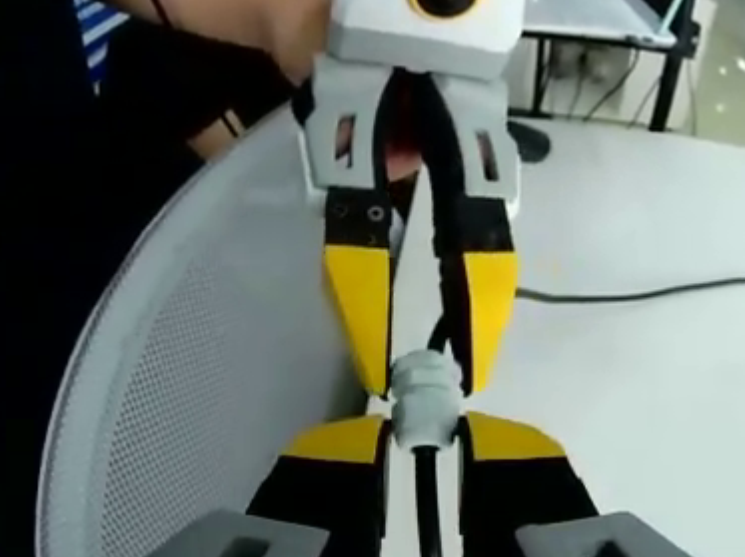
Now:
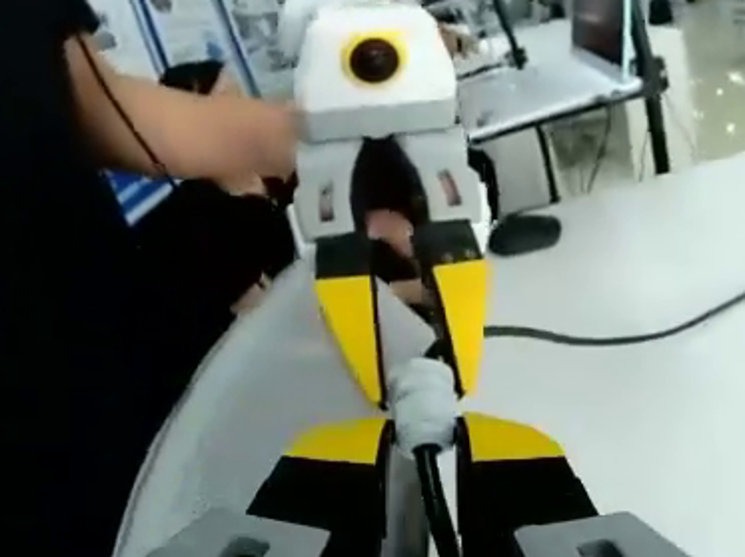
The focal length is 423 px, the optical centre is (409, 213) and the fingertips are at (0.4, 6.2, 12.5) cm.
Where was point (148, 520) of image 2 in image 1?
[88, 393]
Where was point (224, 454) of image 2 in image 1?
[174, 317]
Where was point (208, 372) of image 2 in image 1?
[165, 224]
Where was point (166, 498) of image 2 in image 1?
[109, 364]
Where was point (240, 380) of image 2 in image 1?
[199, 235]
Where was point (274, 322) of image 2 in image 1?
[243, 175]
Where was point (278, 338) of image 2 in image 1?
[245, 193]
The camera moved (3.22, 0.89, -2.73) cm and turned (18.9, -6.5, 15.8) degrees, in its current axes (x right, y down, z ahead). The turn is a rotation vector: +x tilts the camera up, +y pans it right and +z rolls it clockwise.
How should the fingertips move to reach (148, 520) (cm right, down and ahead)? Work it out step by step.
Same point in image 1: (88, 393)
Lens distortion: too large to triangulate
Depth: about 14.6 cm
Right of the camera: about -13.7 cm
Down from the camera: about 16.2 cm
Offset = (right, down, depth) - fingertips = (-13.7, 16.2, 14.6) - (0.4, 6.2, 12.5) = (-14.1, 10.0, 2.1) cm
If I closed now, would that point be between the fingertips? no
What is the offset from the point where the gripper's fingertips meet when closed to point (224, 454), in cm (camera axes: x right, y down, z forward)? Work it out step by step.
Same point in image 1: (174, 317)
Lens distortion: too large to triangulate
Depth: about 22.3 cm
Right of the camera: about -11.9 cm
Down from the camera: about 15.6 cm
Offset = (right, down, depth) - fingertips = (-11.9, 15.6, 22.3) - (0.4, 6.2, 12.5) = (-12.3, 9.4, 9.8) cm
If I closed now, would that point be between the fingertips? no
